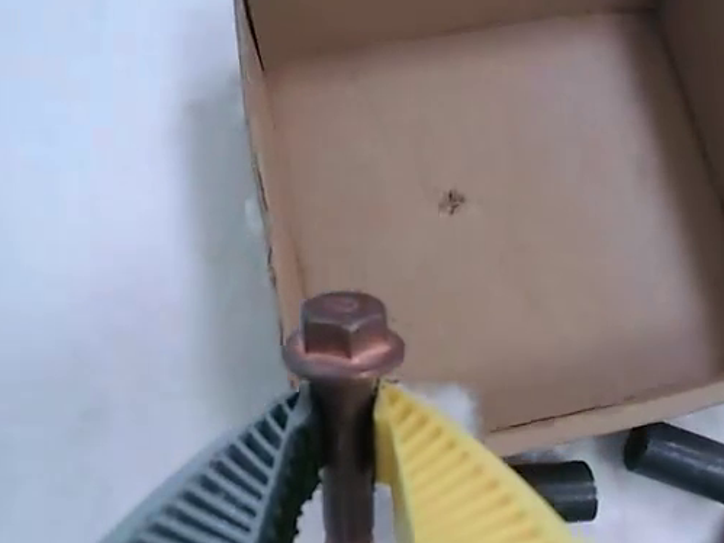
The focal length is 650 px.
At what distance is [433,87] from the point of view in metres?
0.249

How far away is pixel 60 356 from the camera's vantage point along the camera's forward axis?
21.8 cm

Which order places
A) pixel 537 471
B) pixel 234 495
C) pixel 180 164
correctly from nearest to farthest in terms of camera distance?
pixel 234 495, pixel 537 471, pixel 180 164

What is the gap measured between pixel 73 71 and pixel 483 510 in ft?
0.737

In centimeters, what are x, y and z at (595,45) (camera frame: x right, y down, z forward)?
(9.0, -8.7, 25.6)

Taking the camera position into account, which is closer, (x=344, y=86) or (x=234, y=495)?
(x=234, y=495)

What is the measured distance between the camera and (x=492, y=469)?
10.0 cm

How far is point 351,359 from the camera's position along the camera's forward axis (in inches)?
4.39

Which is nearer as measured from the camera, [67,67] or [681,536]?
[681,536]

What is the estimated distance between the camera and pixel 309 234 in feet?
0.761

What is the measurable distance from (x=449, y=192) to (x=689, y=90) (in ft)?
0.326

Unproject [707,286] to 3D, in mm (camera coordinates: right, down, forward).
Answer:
(122, 5, 231)

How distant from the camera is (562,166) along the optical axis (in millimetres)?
242

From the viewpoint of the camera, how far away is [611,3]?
0.836 feet

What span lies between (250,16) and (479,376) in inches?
5.74

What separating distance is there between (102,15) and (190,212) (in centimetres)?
8.7

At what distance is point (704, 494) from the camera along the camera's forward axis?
0.667 feet
